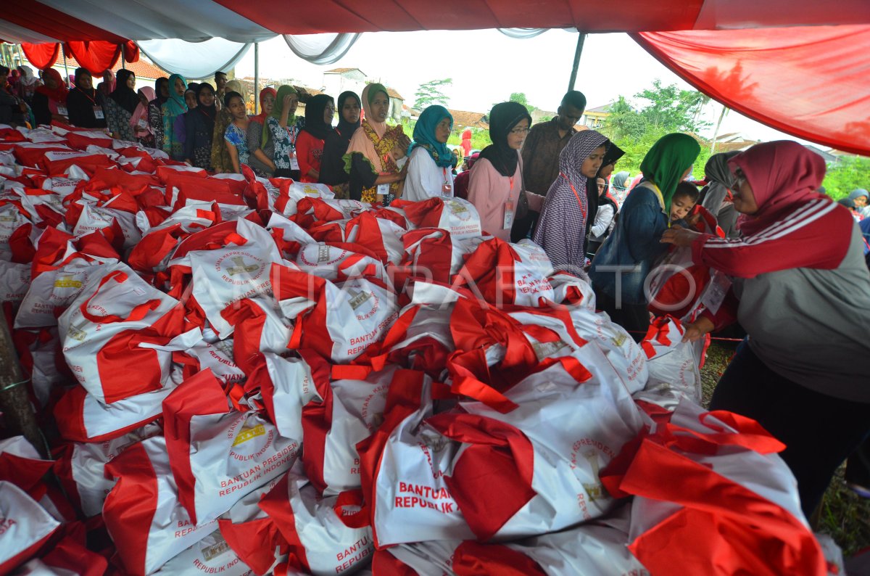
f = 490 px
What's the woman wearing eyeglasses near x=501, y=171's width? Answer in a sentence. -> I'd put it at 1.2 ft.
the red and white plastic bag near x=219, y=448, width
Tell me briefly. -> 1.0 ft
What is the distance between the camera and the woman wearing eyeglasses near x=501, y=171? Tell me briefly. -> Depth: 7.6 ft.
